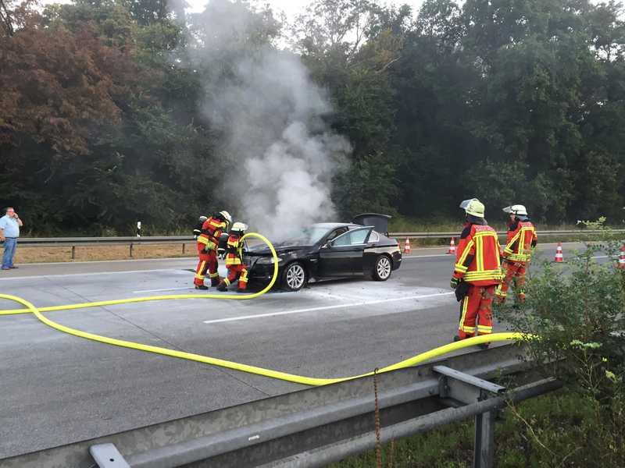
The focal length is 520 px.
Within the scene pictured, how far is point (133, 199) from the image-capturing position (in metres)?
22.2

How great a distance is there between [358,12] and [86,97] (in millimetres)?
21172

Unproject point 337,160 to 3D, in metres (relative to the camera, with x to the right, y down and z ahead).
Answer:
(1.30, -3.90, 27.36)

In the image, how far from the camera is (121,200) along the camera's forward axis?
73.0 feet

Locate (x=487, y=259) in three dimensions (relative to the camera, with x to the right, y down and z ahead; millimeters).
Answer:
(2077, 301, 6133)

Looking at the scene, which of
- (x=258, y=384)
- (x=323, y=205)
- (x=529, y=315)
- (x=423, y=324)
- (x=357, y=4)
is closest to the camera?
(x=529, y=315)

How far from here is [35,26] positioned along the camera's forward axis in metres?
20.0

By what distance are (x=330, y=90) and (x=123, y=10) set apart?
37.7ft

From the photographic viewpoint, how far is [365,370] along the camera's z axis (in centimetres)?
547

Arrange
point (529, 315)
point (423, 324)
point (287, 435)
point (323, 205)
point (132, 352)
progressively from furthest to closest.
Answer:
point (323, 205) → point (423, 324) → point (132, 352) → point (529, 315) → point (287, 435)

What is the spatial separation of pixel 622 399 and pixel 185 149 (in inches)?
903

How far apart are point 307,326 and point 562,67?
33.7 meters

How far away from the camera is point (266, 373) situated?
5164 millimetres

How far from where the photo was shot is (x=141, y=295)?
9555 millimetres

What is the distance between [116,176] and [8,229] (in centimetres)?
990

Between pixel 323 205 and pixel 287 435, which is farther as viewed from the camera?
pixel 323 205

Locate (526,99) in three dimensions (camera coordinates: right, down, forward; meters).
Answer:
(13.95, -8.77, 33.69)

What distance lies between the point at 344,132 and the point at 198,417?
27752 mm

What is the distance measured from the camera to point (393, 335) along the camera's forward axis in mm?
6992

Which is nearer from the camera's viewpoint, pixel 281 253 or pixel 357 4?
pixel 281 253

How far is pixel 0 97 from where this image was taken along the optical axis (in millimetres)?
18844

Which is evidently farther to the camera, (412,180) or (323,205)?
(412,180)

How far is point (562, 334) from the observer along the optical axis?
2.89 m
